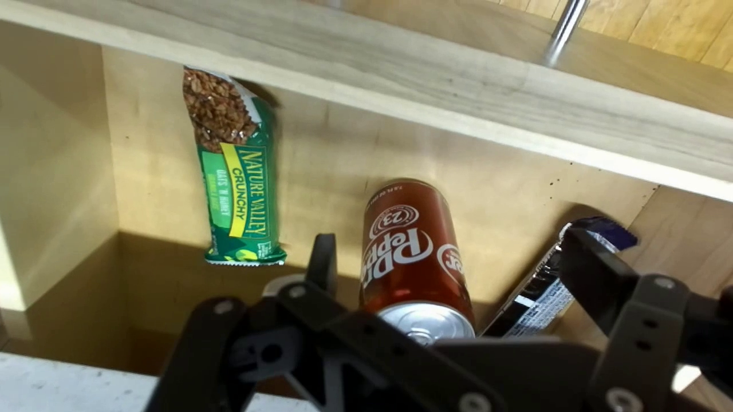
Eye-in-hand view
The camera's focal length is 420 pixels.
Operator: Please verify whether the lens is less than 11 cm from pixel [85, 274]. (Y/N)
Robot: N
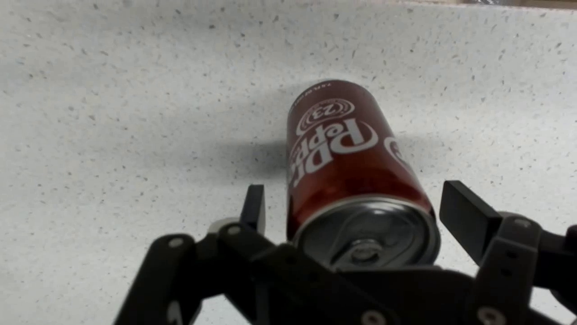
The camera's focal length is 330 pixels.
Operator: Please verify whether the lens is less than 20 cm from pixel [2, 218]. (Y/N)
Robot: N
